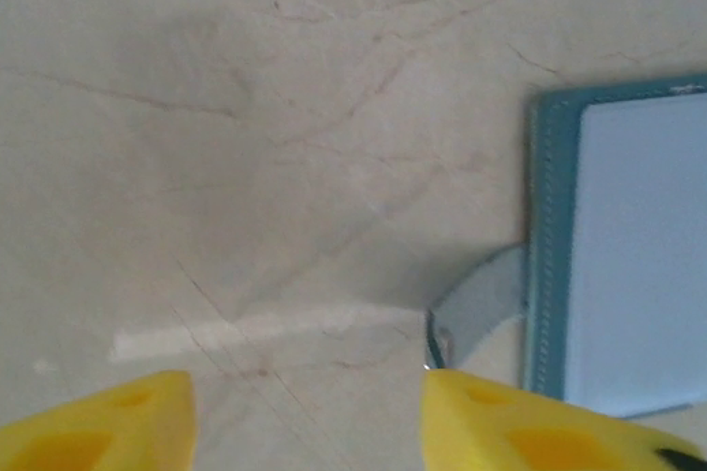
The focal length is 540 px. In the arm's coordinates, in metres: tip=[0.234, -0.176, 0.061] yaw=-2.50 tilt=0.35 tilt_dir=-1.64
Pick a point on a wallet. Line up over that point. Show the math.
Wallet: at (638, 249)
Spot straight below the gripper: (263, 302)
Error right in the picture ≈ 0.102 m
Error up in the picture ≈ 0.009 m
Picture right, in the arm's axes = (cos(yaw), sin(yaw)) = (cos(-2.50), sin(-2.50)) = (-0.801, -0.598)
Picture up, in the arm's axes = (-sin(yaw), cos(yaw)) = (0.598, -0.801)
Move = error right × picture right + error up × picture up = 0.102 × (-0.801, -0.598) + 0.009 × (0.598, -0.801) = (-0.076, -0.068) m
Target = tip + move = (0.234, -0.176) + (-0.076, -0.068) = (0.158, -0.244) m
Length of the move = √((-0.076)² + (-0.068)²) = 0.102 m
Lined up already (within 0.02 m)? 0.102 ≥ 0.02, so no
